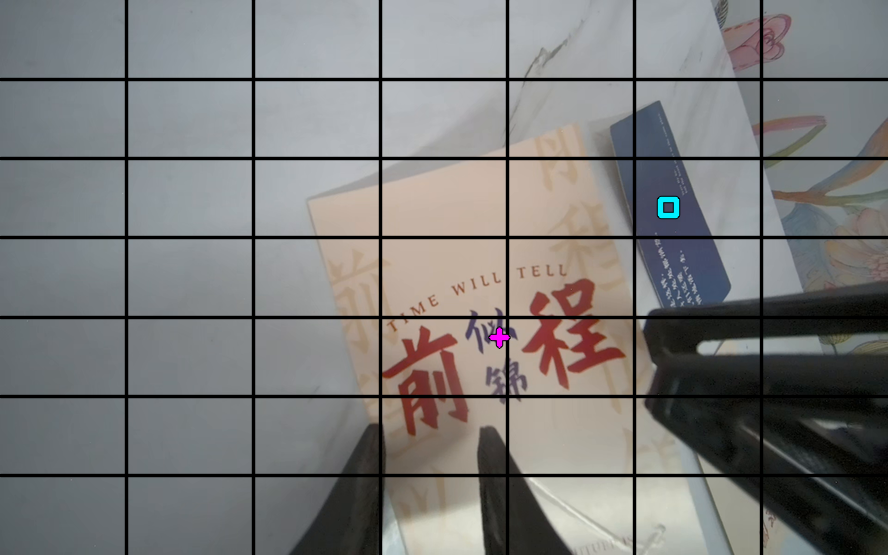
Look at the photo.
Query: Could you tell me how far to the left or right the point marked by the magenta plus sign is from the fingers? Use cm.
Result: Right: 2.0 centimeters.
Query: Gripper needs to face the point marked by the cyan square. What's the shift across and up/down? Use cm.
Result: Right: 15.4 centimeters / up: 2.9 centimeters.
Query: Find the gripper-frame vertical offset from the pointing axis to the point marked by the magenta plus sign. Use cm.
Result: Up: 2.3 centimeters.
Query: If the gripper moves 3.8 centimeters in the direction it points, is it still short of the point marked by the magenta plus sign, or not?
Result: No.
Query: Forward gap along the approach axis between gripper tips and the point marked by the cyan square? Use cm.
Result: 14.2 centimeters.
